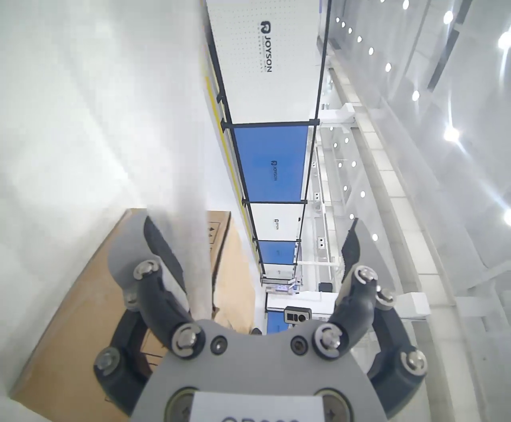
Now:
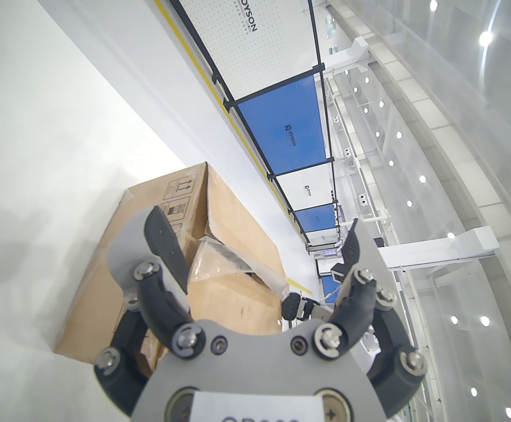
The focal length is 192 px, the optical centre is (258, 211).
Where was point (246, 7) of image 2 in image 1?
[268, 49]
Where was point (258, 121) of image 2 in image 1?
[248, 148]
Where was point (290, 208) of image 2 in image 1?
[255, 236]
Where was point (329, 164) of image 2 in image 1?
[301, 206]
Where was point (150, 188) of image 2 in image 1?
hidden
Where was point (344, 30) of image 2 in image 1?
[338, 93]
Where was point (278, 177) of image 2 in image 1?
[251, 204]
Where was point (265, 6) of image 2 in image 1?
[284, 55]
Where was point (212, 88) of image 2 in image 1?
[215, 106]
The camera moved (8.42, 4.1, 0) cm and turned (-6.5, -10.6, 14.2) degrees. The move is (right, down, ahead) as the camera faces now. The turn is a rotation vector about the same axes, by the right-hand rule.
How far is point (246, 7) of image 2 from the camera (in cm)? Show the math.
Same point in image 1: (268, 49)
Lens distortion: too large to triangulate
Depth by eye: about 140.6 cm
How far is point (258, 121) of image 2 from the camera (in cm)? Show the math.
Same point in image 1: (248, 148)
Lens distortion: small
Without the rotation = (248, 148) rotated by (6.5, 10.6, -14.2) degrees = (265, 123)
Disparity in x = 265 - 258 = 7 px, too small to triangulate
Depth by eye: about 230.1 cm
